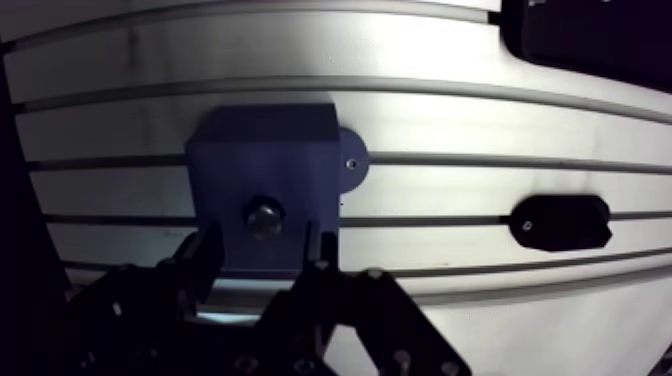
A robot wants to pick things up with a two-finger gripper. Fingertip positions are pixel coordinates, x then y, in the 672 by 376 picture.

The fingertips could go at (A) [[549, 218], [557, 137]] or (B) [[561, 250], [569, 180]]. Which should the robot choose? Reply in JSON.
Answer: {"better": "B", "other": "finger_hits_object"}

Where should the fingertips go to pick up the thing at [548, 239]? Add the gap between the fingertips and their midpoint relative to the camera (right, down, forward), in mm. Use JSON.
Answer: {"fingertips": [[562, 175], [574, 253]], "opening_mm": 88, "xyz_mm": [196, 16, 272]}

